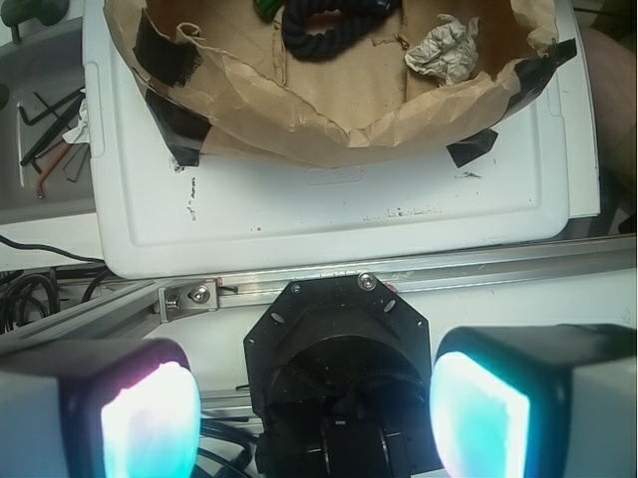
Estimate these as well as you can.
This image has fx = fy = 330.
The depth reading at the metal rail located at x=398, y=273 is 27 cm.
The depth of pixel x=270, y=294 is 27 cm.
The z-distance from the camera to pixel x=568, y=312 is 26 cm.
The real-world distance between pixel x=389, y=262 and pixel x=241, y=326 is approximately 13 cm.
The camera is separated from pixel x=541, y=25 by 14 cm.
